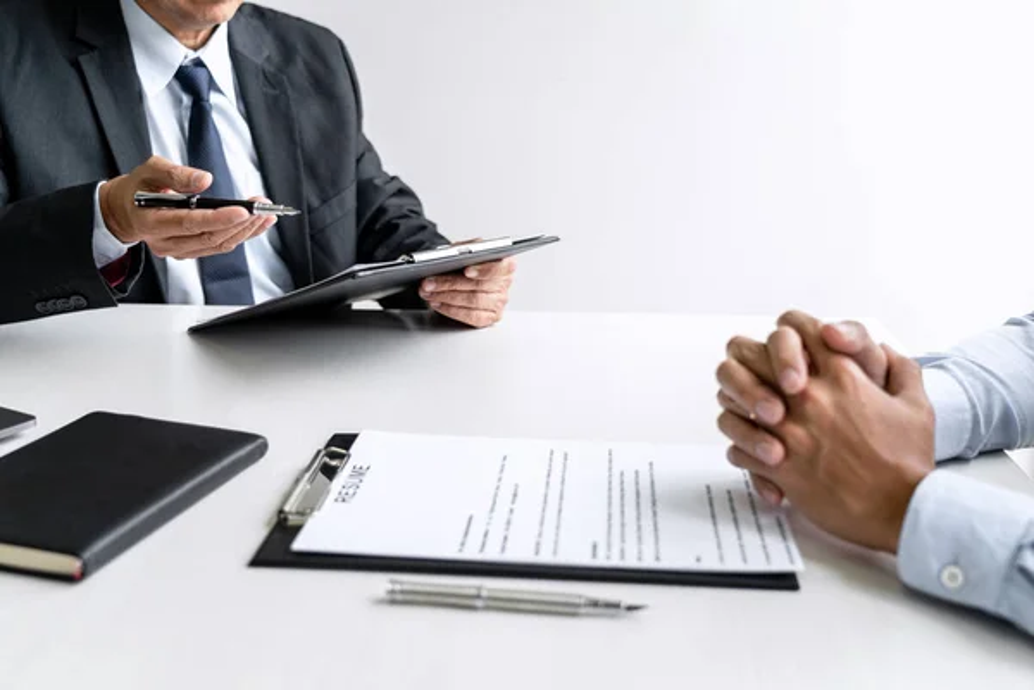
[INFO] depth of the silver pen on desk located at <504, 601>: 32.7 inches.
[INFO] camera proximity the black pen located at <207, 204> vs the white resume paper located at <550, 504>: The white resume paper.
[INFO] camera depth of the black clipboard located at <460, 568>: 33.9 inches.
[INFO] the spot at <905, 497> depth (from camera): 34.4 inches.
[INFO] lens-to-spot at <922, 523> distance: 33.8 inches.
[INFO] spatial distance the black pen located at <207, 204> to the spot at <922, 523>: 23.6 inches.
